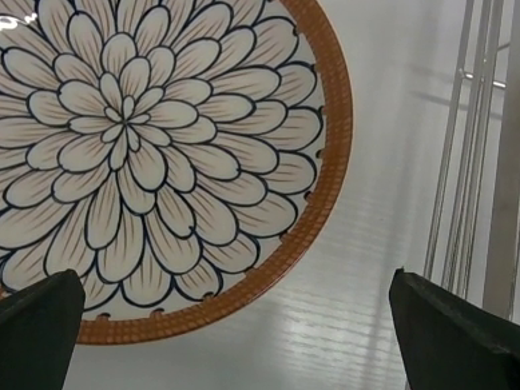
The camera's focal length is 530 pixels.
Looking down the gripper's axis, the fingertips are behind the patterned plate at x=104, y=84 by 13cm.
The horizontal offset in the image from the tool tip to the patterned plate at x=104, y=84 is 6cm to the left.
